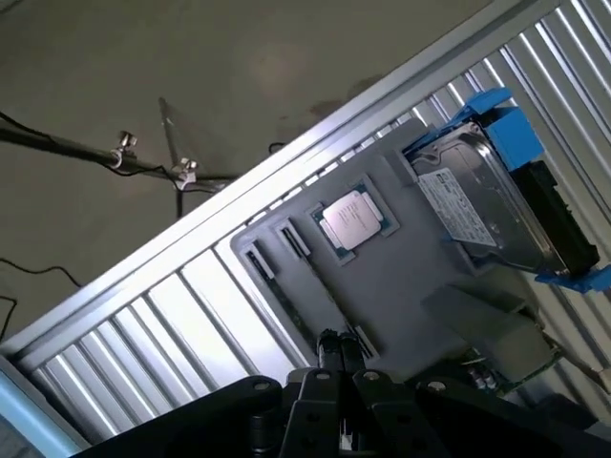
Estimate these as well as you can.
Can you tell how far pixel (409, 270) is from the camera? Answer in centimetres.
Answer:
33.9 centimeters.
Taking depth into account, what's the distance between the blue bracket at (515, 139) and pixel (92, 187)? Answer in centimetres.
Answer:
126.0 centimeters.
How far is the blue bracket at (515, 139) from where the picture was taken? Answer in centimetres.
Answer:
18.5 centimeters.
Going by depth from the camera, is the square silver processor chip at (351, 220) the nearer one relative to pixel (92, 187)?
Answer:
Yes.
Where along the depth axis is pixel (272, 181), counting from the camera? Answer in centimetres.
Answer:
34.4 centimeters.
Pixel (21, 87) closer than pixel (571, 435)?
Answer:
No.
